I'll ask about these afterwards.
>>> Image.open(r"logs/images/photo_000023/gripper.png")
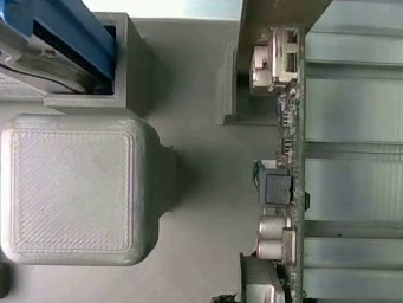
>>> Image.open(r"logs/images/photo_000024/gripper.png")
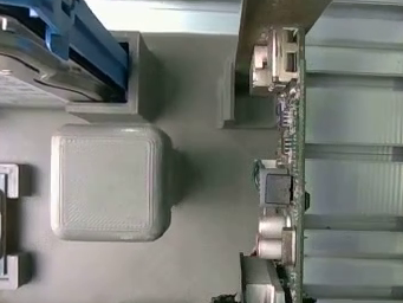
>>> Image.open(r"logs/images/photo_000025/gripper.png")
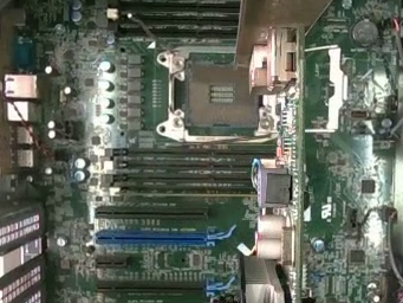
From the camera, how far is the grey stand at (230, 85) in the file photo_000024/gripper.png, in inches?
8.5 inches.
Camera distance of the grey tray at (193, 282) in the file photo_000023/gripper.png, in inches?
8.9 inches.
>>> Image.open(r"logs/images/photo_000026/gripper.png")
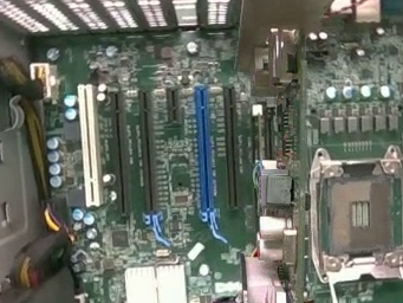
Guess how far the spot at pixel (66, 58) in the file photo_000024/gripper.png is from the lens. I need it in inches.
5.6 inches.
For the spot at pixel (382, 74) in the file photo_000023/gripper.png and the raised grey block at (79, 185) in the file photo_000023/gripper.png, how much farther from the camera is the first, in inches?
5.5 inches.
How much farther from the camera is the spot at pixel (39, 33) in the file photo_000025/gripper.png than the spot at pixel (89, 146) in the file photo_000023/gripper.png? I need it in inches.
11.7 inches.
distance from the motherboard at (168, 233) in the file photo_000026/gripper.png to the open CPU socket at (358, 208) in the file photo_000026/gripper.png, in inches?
5.7 inches.
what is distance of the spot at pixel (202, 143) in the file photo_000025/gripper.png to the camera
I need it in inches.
14.8 inches.
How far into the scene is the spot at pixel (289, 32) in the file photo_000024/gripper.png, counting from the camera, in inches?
4.9 inches.
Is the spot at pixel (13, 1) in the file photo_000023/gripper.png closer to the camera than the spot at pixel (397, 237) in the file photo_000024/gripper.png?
Yes.
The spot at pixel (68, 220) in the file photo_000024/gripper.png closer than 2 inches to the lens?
No.
